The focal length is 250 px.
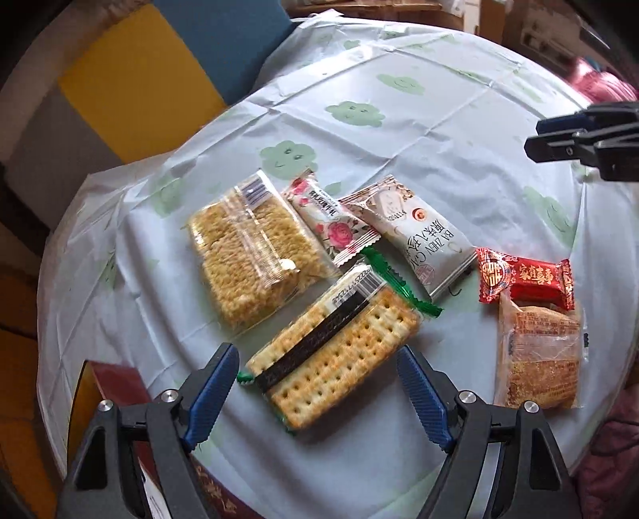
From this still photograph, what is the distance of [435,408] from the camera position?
6.9cm

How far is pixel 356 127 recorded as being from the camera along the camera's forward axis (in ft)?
0.655

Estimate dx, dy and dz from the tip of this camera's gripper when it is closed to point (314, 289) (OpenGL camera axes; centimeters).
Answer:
(-0.2, 2.8, -2.1)

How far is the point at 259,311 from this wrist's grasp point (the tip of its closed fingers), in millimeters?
37

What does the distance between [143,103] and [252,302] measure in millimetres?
789

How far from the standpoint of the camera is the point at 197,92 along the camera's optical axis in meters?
0.535

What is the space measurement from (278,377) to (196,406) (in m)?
0.056

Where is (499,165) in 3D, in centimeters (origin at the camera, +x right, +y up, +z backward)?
(16.1, 10.0, -15.6)

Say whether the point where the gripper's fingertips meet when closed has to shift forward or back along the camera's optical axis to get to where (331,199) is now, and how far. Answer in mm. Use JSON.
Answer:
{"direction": "forward", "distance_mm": 26}

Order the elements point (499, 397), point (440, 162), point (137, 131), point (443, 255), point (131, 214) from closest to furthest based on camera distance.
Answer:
point (499, 397) < point (443, 255) < point (440, 162) < point (131, 214) < point (137, 131)

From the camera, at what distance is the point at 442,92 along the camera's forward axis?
0.203m

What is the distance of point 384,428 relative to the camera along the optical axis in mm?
114

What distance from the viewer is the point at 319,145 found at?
0.652 feet

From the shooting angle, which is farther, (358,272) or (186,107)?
(186,107)

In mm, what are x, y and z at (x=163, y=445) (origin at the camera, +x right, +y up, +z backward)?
(-43, -47, -47)

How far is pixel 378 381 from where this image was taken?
0.407ft

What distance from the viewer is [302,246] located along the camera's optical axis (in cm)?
14.1

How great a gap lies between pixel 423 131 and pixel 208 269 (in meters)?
0.219

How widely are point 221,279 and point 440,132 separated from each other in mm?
227

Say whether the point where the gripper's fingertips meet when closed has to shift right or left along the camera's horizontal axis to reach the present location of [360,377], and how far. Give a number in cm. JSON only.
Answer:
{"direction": "right", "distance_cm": 2.1}

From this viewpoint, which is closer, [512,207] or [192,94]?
[512,207]

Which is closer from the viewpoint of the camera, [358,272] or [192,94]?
[358,272]

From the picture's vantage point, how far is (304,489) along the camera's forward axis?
10.8 centimetres

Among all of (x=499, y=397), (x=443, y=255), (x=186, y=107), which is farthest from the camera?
(x=186, y=107)

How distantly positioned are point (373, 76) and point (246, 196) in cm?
25.3

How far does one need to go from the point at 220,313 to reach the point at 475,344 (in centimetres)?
15.4

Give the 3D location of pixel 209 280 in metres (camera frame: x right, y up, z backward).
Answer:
(-0.068, -0.001, -0.145)
